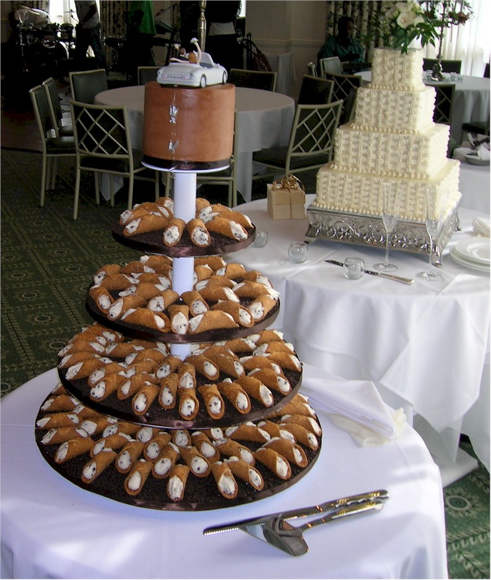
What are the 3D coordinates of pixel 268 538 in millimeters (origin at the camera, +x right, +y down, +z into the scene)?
(41, 445, 1188)

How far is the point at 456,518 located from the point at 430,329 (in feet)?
2.18

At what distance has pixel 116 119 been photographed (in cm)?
486

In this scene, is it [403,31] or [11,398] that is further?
[403,31]

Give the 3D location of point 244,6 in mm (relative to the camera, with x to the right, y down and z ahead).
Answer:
(-24, -5444, 12773)

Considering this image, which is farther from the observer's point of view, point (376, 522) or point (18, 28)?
point (18, 28)

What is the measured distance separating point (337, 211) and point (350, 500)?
143cm

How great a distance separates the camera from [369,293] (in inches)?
85.9

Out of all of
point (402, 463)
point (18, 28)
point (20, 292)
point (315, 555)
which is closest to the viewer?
point (315, 555)

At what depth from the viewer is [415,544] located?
1235mm

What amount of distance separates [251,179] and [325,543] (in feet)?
14.6

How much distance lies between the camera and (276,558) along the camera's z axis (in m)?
1.16

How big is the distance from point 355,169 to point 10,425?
5.10 feet

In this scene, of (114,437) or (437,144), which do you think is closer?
(114,437)

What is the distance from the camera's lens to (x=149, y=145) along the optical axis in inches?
49.3

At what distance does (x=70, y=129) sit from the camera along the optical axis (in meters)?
6.31

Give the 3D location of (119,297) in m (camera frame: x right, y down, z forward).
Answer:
(-0.27, 0.02, 1.40)

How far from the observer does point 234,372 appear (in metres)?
1.37

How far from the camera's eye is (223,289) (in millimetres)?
1396

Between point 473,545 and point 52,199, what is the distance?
15.7 feet

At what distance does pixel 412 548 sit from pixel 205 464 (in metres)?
0.42

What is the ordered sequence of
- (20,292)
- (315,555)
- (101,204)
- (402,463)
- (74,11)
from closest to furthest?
(315,555) → (402,463) → (20,292) → (101,204) → (74,11)

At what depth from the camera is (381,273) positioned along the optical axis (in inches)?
91.8
